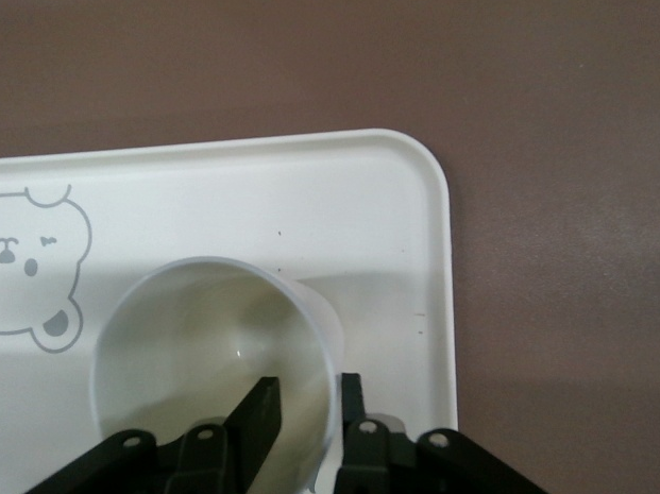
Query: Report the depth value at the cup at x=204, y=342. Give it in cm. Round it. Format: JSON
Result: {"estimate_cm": 18}
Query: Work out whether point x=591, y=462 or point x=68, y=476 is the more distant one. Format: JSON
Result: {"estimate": "point x=591, y=462"}
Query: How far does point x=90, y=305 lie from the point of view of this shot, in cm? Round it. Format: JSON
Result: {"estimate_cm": 22}
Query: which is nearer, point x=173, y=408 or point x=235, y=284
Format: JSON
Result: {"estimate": "point x=173, y=408"}
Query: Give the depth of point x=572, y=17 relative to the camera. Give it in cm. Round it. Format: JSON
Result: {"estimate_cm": 19}
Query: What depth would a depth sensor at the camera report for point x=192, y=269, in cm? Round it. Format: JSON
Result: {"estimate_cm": 15}
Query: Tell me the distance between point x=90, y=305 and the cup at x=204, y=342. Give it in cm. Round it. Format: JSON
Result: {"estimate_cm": 8}
